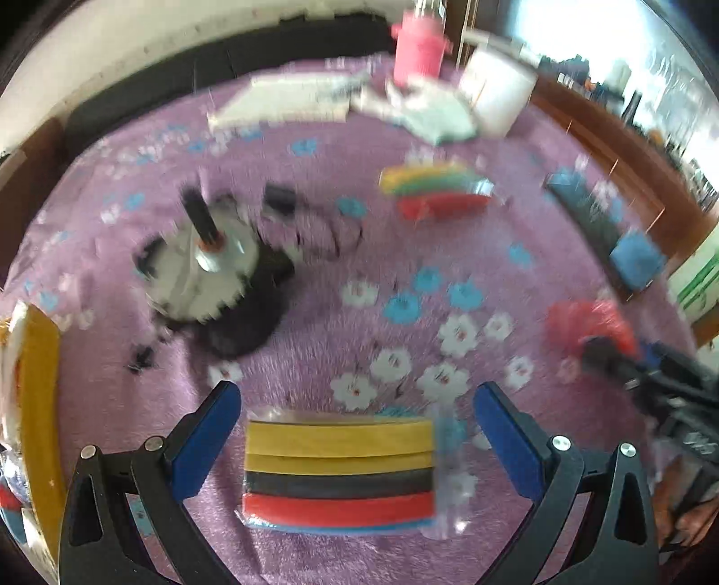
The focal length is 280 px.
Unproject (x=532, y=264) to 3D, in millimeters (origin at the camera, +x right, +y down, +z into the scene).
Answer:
(132, -29, 178)

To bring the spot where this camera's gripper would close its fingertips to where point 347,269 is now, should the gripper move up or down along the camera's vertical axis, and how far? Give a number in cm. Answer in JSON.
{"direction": "up", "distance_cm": 5.5}

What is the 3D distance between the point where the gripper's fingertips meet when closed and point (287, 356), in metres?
0.038

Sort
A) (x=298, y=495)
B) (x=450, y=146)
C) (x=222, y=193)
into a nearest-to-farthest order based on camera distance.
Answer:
(x=298, y=495) < (x=222, y=193) < (x=450, y=146)

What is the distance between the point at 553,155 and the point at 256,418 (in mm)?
422

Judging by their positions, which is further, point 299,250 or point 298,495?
point 299,250

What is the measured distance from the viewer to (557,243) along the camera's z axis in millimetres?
192

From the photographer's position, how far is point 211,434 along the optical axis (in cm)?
7.9

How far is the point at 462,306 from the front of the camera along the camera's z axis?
158 mm

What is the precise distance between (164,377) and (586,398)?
0.263 metres

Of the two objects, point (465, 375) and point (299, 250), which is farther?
point (299, 250)

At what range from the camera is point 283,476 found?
94 mm

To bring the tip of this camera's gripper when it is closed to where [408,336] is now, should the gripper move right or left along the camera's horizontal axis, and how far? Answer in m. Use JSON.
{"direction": "right", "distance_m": 0.028}

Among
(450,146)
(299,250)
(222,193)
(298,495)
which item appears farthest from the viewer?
(450,146)

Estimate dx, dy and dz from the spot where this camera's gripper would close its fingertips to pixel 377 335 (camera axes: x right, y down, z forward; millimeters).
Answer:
(11, -18, 17)

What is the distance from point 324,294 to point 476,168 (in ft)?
0.649

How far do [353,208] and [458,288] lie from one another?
0.094 metres

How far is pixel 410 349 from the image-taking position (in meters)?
0.144

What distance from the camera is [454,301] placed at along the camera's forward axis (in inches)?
6.30

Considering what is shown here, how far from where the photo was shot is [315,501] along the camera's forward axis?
89mm

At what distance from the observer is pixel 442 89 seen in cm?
23.7

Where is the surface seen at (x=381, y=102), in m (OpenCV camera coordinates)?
(0.029, -0.254, 0.284)

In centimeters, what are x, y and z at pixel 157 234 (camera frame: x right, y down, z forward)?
(-16.5, -5.6, 17.8)

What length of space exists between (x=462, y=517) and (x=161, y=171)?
1.298 ft

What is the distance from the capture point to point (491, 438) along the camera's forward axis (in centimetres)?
8.8

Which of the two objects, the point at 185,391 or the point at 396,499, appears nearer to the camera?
the point at 396,499

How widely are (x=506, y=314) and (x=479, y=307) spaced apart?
0.77 inches
